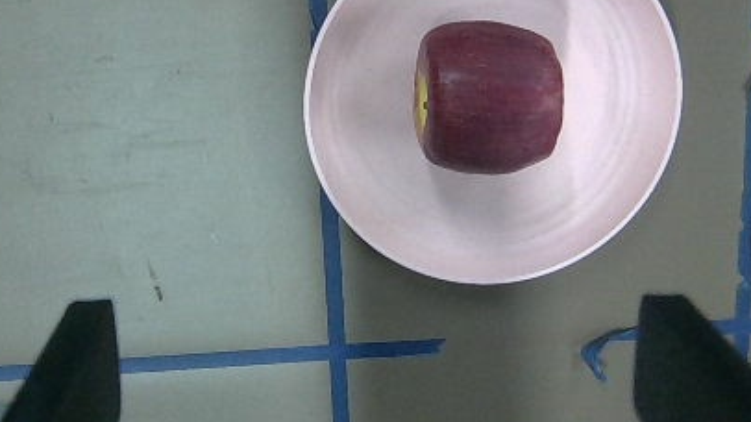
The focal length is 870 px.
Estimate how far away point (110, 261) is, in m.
0.500
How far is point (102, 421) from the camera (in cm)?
13.7
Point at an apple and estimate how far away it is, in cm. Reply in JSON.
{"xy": [489, 86], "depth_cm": 39.7}
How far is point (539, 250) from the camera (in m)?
0.481
